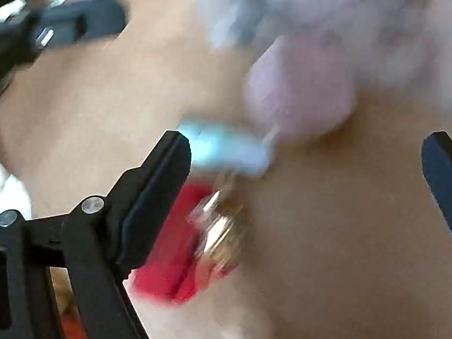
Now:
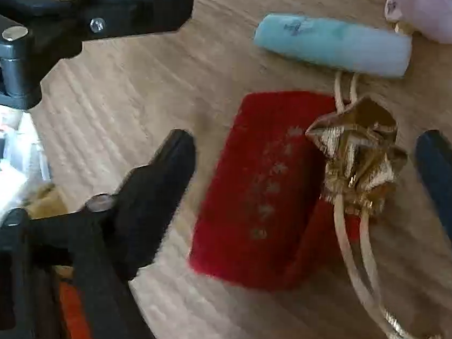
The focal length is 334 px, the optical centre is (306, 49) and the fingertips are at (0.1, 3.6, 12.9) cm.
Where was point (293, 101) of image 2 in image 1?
[188, 191]
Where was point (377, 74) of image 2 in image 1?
[244, 173]
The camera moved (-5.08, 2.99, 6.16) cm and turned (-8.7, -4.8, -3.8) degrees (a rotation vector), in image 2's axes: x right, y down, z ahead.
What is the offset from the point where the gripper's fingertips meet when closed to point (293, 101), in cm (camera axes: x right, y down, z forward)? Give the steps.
In image 1: (188, 191)
Lens distortion: too large to triangulate
Depth ≈ 12.4 cm
Right of the camera = (x − centre x) × depth / focal length = (293 − 306) × 12.4 / 334 = -0.5 cm
Down from the camera = (y − centre y) × depth / focal length = (101 − 49) × 12.4 / 334 = 1.9 cm
Offset = (right, down, depth) − fingertips = (-0.5, 1.9, 12.4) − (0.1, 3.6, 12.9) = (-0.6, -1.7, -0.5) cm
Would the fingertips close on that exact spot? maybe
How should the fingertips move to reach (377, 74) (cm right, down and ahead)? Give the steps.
In image 1: (244, 173)
Lens distortion: small
Without the rotation = (244, 173) rotated by (8.7, 4.8, 3.8) degrees = (269, 114)
Shift in x = 269 − 377 = -108 px
Pixels from centre = 269 − 306 = -37 px
Depth = (focal length × move right − pixels from centre × move ahead) / shift = (334 × (-5.08) − (-37) × 6.16) / (-108) = (-1696.72 − (-227.92)) / (-108) = -1468.8 / (-108) = 13.6 cm
Right of the camera = (x − centre x) × depth / focal length = (377 − 306) × 13.6 / 334 = 2.9 cm
Down from the camera = (y − centre y) × depth / focal length = (74 − 49) × 13.6 / 334 = 1.0 cm
Offset = (right, down, depth) − fingertips = (2.9, 1.0, 13.6) − (0.1, 3.6, 12.9) = (2.8, -2.6, 0.7) cm
Would the fingertips close on that exact spot? no
